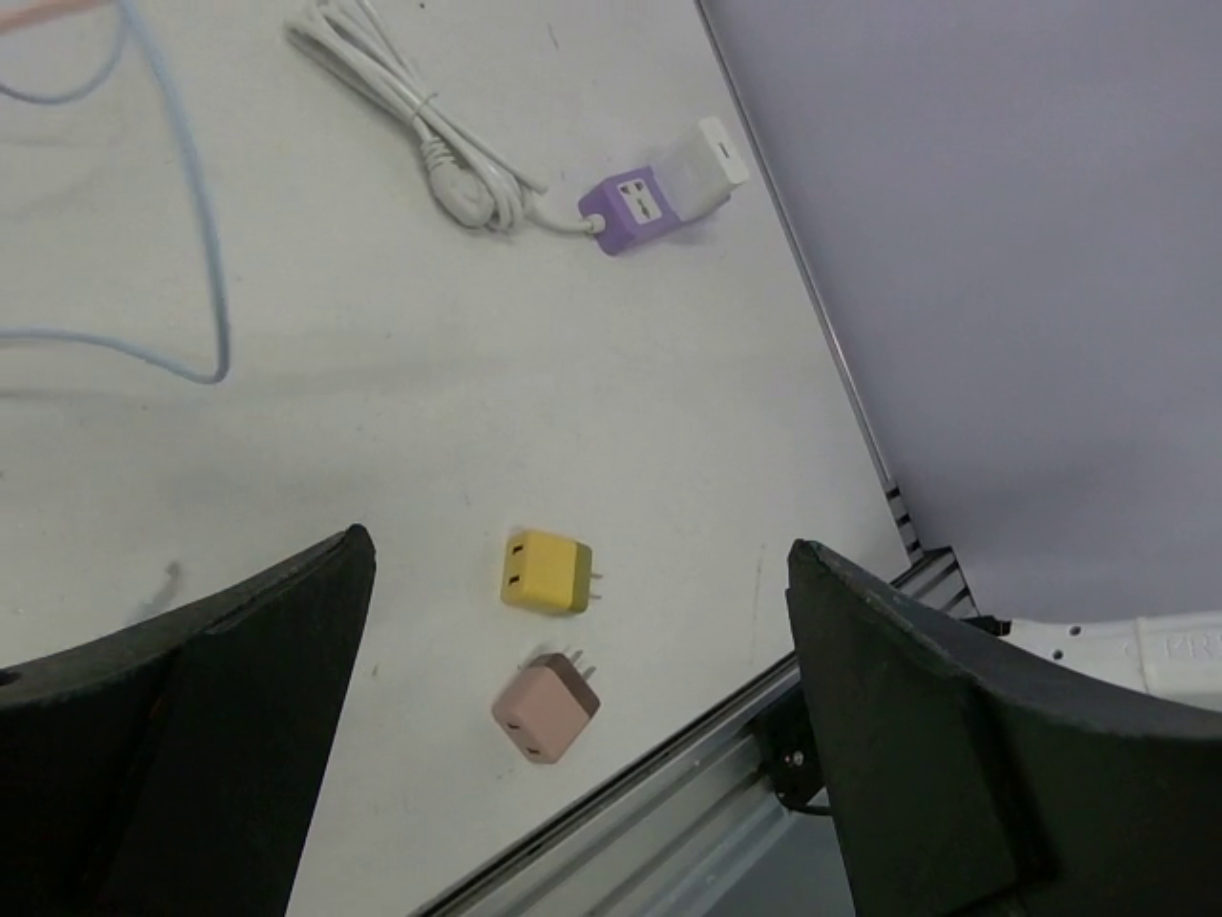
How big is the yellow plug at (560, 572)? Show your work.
True span ≈ 5.2 cm
Edge pixels: (504, 566), (593, 577)
Span in the image = √((593 − 504)² + (577 − 566)²) = 90 px
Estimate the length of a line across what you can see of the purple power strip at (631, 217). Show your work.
True span ≈ 5.3 cm
Edge pixels: (610, 179), (646, 242)
Span in the image = √((646 − 610)² + (242 − 179)²) = 73 px
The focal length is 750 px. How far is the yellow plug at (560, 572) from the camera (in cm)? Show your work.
Distance = focal length × true span ÷ span in the image = 750 × 5.2 ÷ 90 = 43.3 cm
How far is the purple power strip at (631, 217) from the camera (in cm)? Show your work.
Distance = focal length × true span ÷ span in the image = 750 × 5.3 ÷ 73 = 54.5 cm
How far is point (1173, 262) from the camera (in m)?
0.61
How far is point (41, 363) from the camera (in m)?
0.31
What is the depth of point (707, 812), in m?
0.48
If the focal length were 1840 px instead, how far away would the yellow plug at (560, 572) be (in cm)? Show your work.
Distance = focal length × true span ÷ span in the image = 1840 × 5.2 ÷ 90 = 106.3 cm
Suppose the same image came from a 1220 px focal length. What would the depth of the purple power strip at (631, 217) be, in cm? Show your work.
Distance = focal length × true span ÷ span in the image = 1220 × 5.3 ÷ 73 = 88.6 cm
